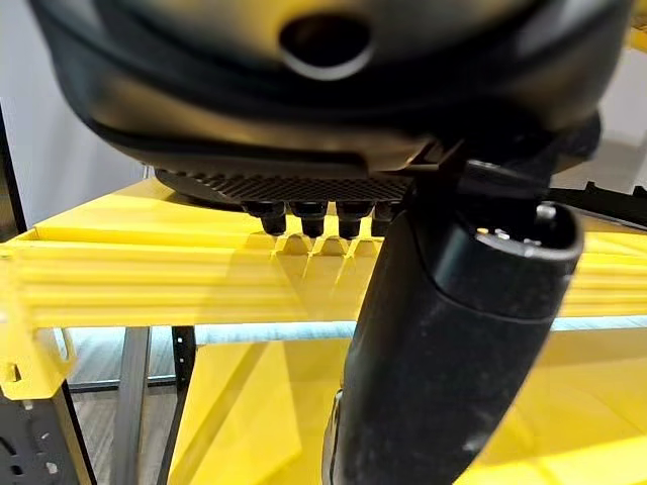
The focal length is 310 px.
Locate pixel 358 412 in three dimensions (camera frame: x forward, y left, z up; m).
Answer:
(0.077, -0.005, -0.039)

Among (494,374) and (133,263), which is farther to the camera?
(133,263)

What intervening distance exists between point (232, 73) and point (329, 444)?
0.098 meters

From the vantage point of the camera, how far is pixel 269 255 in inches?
6.22

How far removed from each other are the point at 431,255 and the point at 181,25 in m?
0.054

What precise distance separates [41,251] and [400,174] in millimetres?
181

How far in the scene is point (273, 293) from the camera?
0.571 feet

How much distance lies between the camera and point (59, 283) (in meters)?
0.160

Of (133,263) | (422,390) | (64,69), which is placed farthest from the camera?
(133,263)

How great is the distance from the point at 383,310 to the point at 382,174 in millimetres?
32

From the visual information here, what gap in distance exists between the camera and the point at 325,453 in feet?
0.331

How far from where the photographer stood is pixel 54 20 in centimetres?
4.1

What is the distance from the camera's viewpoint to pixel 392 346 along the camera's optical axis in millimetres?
67

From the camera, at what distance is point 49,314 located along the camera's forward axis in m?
0.166

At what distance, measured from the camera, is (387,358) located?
6.9 centimetres

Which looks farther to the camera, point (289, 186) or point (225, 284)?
point (225, 284)

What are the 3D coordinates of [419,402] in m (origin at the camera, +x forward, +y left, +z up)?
(0.069, -0.018, -0.033)

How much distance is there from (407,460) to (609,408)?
0.664 m

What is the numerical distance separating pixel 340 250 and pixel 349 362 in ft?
0.271

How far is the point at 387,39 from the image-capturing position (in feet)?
0.145

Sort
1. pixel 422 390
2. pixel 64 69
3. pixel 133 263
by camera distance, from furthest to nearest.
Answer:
1. pixel 133 263
2. pixel 422 390
3. pixel 64 69

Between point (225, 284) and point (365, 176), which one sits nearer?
point (365, 176)

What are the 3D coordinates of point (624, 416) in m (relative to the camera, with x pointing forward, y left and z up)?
(0.507, -0.481, -0.268)
